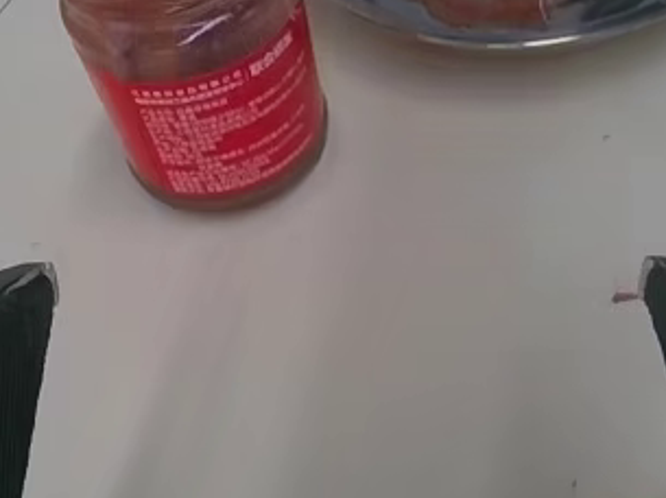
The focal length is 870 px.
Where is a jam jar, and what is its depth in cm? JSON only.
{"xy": [195, 49], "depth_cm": 19.2}
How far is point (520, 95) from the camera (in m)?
0.24
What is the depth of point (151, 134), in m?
0.21
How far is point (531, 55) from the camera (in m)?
0.25
